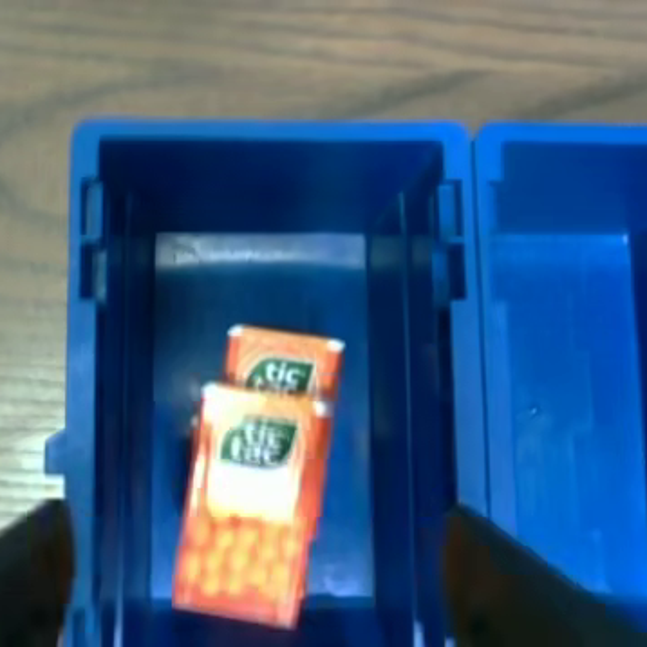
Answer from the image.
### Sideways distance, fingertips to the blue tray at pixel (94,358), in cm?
3.9 centimetres to the left to line up with the blue tray at pixel (94,358).

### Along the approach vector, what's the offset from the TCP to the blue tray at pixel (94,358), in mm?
The blue tray at pixel (94,358) is 47 millimetres ahead.

